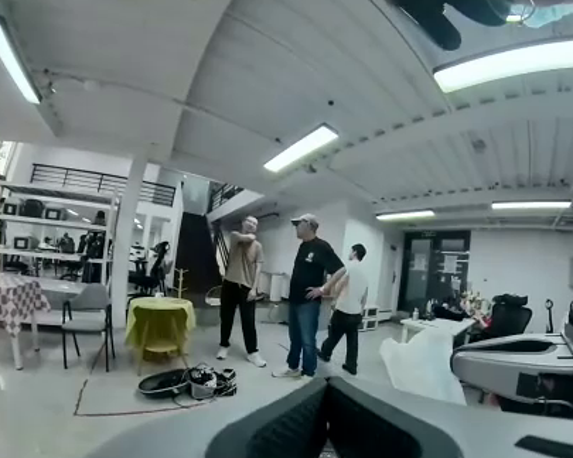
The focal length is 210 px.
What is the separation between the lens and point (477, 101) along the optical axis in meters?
1.40

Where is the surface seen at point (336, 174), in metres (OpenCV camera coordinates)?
(0.807, -0.933, 3.546)

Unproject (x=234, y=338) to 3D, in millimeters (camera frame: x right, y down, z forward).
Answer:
(-842, 1620, 2954)

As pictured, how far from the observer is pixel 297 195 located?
484.3 centimetres

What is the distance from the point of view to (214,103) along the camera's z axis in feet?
7.71

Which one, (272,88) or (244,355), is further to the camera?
(244,355)

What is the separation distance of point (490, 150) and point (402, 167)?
1.25 metres

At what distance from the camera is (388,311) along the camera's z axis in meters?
4.69

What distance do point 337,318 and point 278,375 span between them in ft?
2.98

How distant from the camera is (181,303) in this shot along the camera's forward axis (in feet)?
6.44

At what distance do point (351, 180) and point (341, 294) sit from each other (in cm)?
223.1

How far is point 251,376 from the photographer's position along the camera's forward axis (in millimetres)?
1876

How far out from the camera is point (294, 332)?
1927mm

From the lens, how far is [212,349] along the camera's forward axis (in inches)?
96.78

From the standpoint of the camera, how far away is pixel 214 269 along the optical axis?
23.544 feet

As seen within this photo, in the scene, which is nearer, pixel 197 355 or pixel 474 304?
pixel 197 355

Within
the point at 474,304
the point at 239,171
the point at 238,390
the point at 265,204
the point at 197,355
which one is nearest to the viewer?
the point at 238,390

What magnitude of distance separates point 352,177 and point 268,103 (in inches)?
75.51

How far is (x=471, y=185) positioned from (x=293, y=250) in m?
4.03

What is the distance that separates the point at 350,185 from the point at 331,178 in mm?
415

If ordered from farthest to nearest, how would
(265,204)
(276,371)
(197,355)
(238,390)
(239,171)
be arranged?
(265,204) > (239,171) > (197,355) > (276,371) > (238,390)

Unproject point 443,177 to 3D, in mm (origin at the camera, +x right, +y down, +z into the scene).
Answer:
(2377, -911, 2803)
